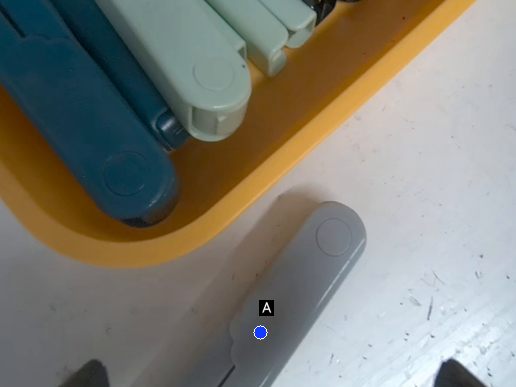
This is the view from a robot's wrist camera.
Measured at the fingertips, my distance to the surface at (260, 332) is 56 millimetres.
